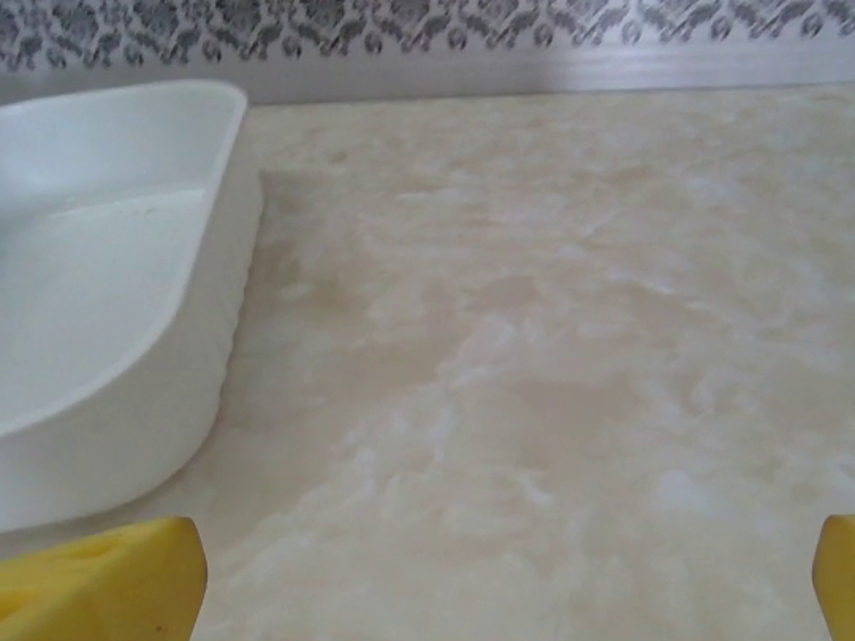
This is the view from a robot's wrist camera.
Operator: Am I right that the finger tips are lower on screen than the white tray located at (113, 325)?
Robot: Yes.
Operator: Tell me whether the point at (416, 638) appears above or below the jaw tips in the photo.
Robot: Below.
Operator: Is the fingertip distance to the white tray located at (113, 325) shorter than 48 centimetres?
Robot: Yes.
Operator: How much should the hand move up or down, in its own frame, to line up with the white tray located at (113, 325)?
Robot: Down by 5.8 centimetres.
